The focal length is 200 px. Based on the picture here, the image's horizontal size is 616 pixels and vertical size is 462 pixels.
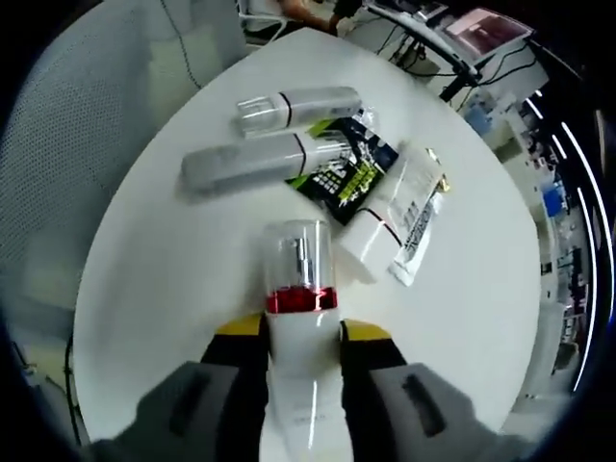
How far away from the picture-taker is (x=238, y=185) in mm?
129

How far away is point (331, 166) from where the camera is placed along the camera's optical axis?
0.166 meters

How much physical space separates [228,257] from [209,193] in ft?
0.163

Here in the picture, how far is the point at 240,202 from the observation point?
0.141m

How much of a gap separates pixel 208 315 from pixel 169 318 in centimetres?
3.0

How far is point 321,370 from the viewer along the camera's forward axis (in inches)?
3.41

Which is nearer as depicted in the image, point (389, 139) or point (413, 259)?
point (413, 259)

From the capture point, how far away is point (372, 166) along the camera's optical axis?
177mm

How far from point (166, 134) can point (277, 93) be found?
0.108 m

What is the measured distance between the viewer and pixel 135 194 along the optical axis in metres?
0.117

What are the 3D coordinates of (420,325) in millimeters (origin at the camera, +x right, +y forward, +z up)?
(107, 152, -90)

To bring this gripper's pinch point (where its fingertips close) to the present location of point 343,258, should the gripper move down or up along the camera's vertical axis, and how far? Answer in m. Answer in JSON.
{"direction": "up", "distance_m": 0.037}

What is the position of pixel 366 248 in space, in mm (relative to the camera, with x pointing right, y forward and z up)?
(37, 122, -12)

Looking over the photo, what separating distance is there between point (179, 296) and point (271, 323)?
0.070 meters

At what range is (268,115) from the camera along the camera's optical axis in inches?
5.62

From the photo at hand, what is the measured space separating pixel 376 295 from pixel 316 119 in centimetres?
16.3

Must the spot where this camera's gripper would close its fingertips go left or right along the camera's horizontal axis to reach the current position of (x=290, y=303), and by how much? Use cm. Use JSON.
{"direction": "left", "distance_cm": 1.9}

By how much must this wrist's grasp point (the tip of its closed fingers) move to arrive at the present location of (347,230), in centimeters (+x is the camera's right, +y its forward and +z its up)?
(1.6, 0.2, 5.5)

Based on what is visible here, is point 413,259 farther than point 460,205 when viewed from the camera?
No

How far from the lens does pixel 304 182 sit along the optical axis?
0.156 meters

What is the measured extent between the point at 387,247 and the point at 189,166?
141mm

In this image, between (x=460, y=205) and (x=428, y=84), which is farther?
(x=428, y=84)

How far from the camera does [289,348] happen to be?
8.7 cm

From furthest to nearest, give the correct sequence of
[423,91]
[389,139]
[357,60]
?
[423,91], [357,60], [389,139]

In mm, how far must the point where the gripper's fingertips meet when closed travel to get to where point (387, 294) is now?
61

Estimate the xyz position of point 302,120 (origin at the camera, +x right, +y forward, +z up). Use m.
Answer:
(-0.003, 0.162, 0.097)

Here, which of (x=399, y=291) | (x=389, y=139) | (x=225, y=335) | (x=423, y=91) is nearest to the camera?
(x=225, y=335)
